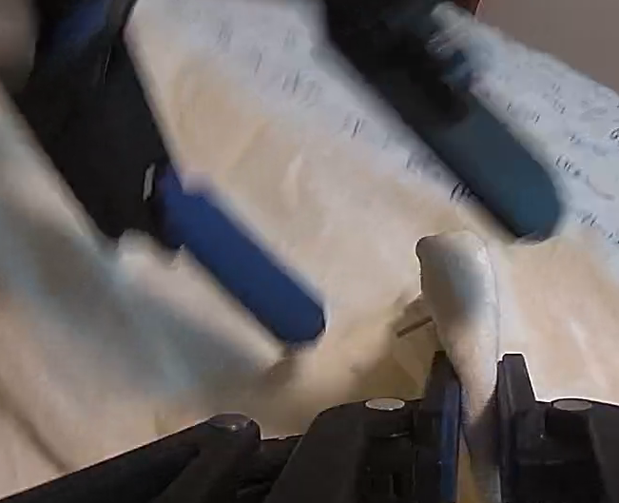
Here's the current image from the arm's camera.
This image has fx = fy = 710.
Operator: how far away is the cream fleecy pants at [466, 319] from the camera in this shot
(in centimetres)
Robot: Depth: 11.5 cm.
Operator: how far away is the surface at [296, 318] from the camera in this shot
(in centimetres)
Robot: I'd say 17.1 cm.
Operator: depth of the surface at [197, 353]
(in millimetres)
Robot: Its depth is about 204 mm.
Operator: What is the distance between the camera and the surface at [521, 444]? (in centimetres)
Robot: I'd say 9.4 cm.
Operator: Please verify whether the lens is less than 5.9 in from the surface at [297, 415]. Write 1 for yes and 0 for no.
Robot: 0
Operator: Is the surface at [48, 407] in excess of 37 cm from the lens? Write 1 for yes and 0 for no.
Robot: 0
